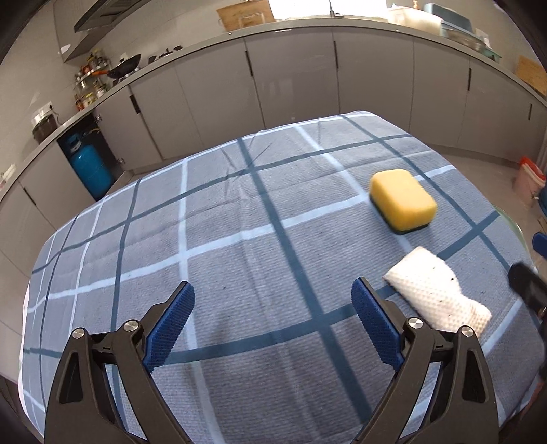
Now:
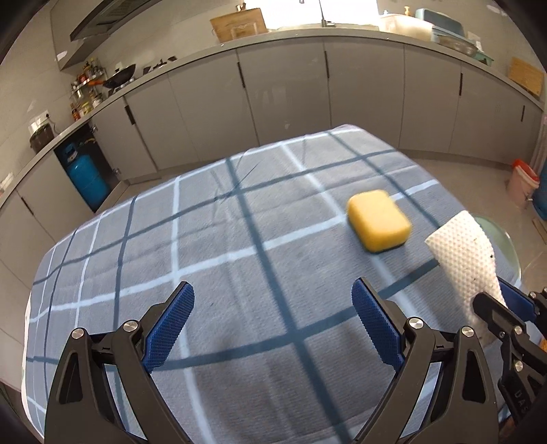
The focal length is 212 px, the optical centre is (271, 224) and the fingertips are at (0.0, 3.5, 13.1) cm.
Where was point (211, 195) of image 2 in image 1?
[222, 173]
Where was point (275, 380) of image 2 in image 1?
[299, 374]
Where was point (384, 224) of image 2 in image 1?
[410, 203]
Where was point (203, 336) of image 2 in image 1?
[215, 324]
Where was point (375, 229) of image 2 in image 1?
[401, 207]
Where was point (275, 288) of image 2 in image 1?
[296, 269]
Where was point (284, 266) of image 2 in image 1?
[305, 245]
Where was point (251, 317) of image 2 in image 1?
[270, 302]
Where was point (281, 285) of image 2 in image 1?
[303, 265]
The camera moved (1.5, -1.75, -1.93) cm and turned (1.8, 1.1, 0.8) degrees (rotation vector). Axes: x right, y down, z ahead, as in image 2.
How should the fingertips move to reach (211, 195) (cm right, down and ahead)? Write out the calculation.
Match in image 1: (222, 173)
Lens distortion: small
With the camera's turn undone = (222, 173) rotated by (-1.8, -1.1, -0.8) degrees = (217, 180)
Shift in y = 180 - 195 = -15 px
Pixels from centre = 180 - 224 = -44 px
Depth = (focal length * move down - pixels from centre * move ahead) / shift = (212 * (-1.75) - (-44) * (-1.93)) / (-15) = (-371 - 84.92) / (-15) = -455.92 / (-15) = 30.4 cm
Right of the camera: about -8.8 cm
Down from the camera: about -4.3 cm
From the fingertips = (right, down, depth) - fingertips = (-8.8, -4.3, 30.4) - (0.0, 3.5, 13.1) = (-8.8, -7.8, 17.3) cm
Would the fingertips close on that exact spot? no
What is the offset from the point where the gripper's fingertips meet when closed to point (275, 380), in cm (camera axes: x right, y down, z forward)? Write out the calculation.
Match in image 1: (299, 374)
Lens distortion: too large to triangulate
Depth: about 13.6 cm
Right of the camera: about 0.4 cm
Down from the camera: about 12.6 cm
From the fingertips = (right, down, depth) - fingertips = (0.4, 12.6, 13.6) - (0.0, 3.5, 13.1) = (0.4, 9.1, 0.5) cm
Would the fingertips close on that exact spot? no
